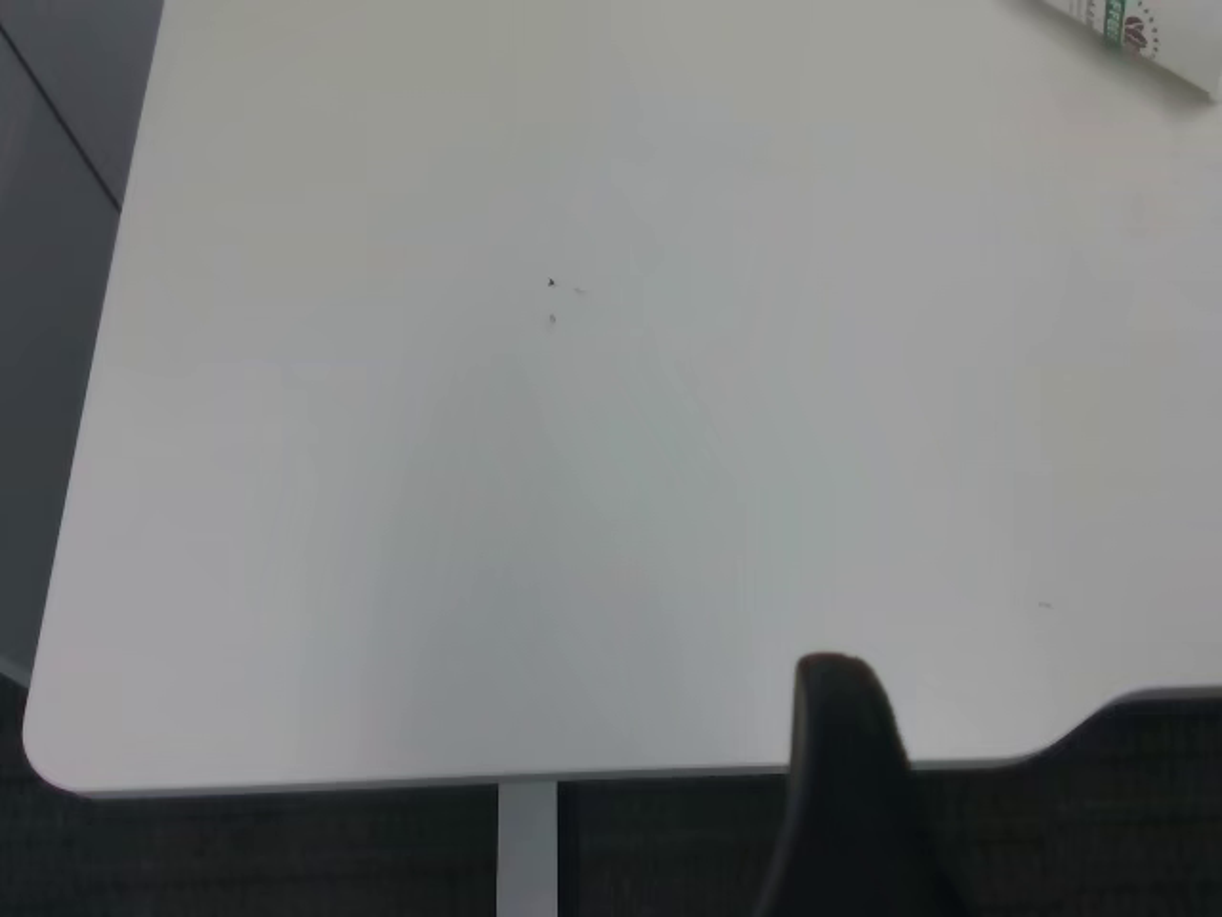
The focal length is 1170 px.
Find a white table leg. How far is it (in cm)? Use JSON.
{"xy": [527, 853], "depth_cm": 122.8}
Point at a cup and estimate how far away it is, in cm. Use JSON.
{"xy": [1137, 35], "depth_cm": 62.0}
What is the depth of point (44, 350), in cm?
105.3
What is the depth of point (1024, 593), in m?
0.51
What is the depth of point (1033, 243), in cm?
59.1
